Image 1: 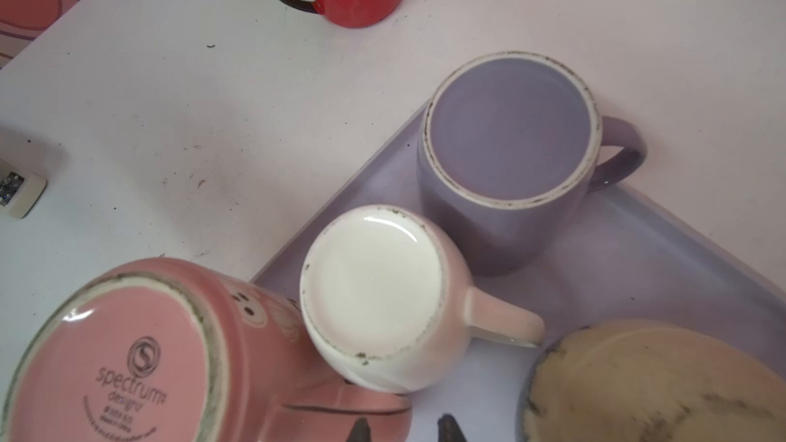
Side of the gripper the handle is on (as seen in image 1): right
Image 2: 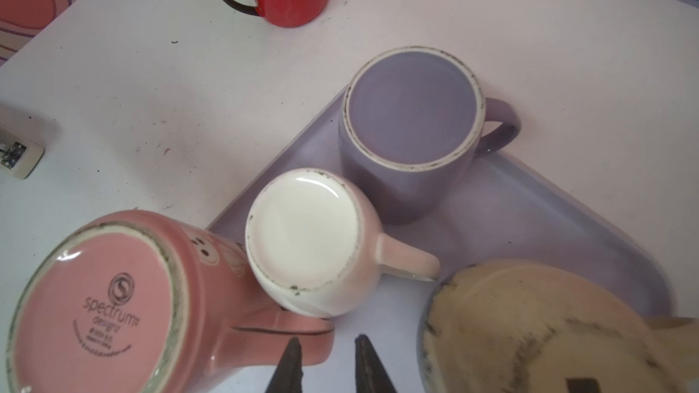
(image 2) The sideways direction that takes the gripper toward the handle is right.
